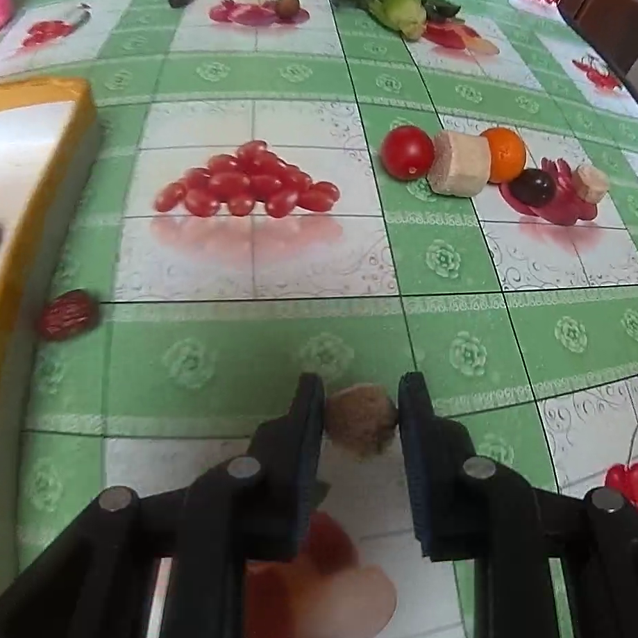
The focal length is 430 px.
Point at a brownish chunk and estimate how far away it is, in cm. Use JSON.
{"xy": [362, 419], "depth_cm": 11.1}
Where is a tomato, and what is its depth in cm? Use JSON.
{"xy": [407, 152], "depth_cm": 22.0}
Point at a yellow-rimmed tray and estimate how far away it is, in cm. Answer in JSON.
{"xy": [19, 242], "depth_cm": 12.5}
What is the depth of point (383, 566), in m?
0.138
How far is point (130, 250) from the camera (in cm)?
18.2
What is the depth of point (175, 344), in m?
0.166
